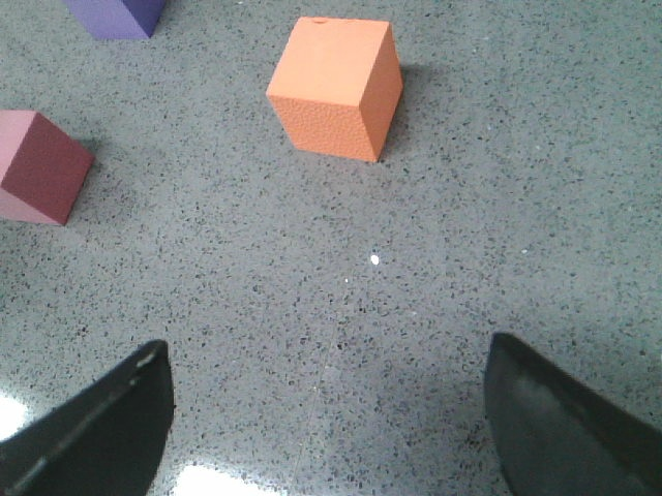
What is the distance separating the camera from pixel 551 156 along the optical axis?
1.000 feet

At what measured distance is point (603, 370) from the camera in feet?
0.828

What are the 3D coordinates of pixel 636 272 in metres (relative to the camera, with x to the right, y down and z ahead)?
(0.160, 0.019, 0.267)

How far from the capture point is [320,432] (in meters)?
0.273

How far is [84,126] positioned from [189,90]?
0.304ft

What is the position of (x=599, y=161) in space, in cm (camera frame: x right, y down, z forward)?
(15.7, -4.3, 29.6)

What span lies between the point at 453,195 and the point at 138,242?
214 millimetres

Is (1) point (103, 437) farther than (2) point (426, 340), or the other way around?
(2) point (426, 340)

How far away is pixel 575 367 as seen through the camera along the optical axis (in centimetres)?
25.6

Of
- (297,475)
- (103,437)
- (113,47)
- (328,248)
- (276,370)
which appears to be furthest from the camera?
(113,47)

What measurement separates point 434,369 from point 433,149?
13.9 cm

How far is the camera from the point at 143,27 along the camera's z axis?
0.431m

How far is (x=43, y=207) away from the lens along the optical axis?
1.179ft

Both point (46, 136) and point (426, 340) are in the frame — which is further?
point (46, 136)

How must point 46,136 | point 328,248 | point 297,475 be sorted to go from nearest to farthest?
point 297,475 < point 328,248 < point 46,136

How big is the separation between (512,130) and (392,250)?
107 mm

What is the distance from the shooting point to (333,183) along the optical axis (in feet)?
1.102

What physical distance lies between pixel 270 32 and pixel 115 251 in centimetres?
20.8

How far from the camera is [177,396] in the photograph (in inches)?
11.87

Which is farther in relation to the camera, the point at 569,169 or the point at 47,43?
the point at 47,43

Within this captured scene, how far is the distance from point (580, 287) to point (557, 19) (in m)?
0.190

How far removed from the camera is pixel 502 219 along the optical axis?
0.296m

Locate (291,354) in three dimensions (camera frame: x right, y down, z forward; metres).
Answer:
(-0.021, 0.069, 0.294)
